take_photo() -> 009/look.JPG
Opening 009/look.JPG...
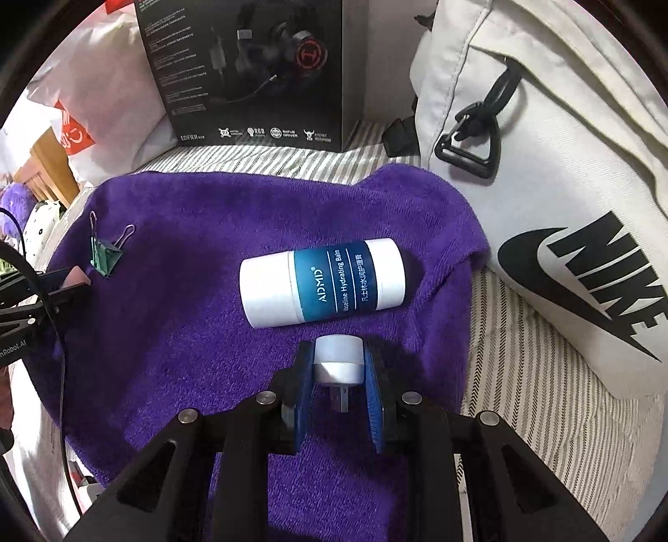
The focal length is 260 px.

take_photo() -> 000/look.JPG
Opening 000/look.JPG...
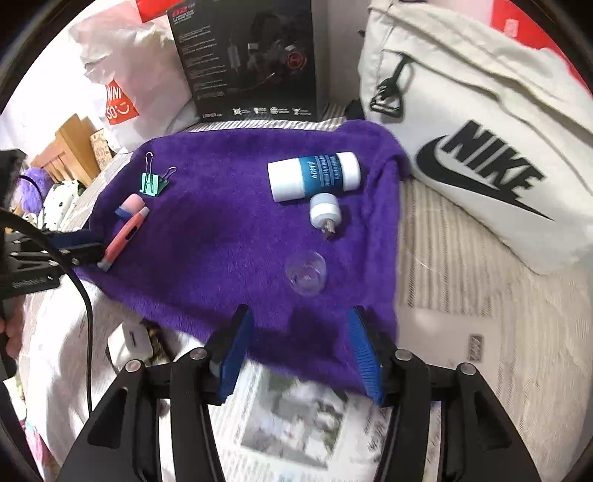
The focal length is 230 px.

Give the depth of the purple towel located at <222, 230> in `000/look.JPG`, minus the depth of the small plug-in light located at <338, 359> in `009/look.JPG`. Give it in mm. 89 mm.
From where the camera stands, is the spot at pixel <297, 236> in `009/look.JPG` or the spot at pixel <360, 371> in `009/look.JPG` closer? The spot at pixel <360, 371> in `009/look.JPG`.
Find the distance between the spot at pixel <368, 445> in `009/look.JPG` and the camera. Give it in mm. 105 mm.
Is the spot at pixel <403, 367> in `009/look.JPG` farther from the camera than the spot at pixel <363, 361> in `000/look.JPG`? Yes.
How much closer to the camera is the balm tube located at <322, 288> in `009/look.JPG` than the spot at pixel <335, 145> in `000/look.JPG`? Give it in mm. 95 mm.
